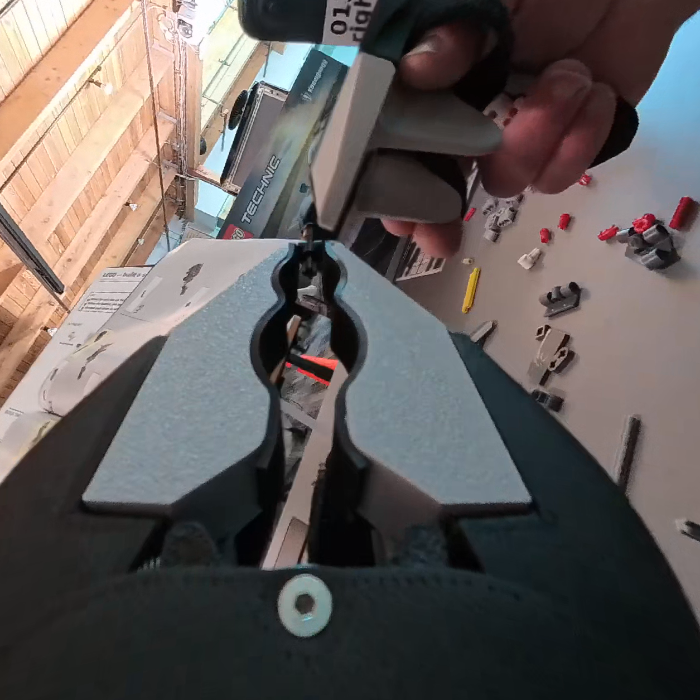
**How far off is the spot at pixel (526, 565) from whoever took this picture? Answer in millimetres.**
63 mm.

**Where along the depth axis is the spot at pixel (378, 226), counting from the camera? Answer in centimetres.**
71.0 cm.

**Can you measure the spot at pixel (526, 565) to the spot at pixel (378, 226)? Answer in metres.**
0.688 m.

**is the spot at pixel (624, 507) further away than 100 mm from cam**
No.

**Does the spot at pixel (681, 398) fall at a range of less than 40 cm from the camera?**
Yes.

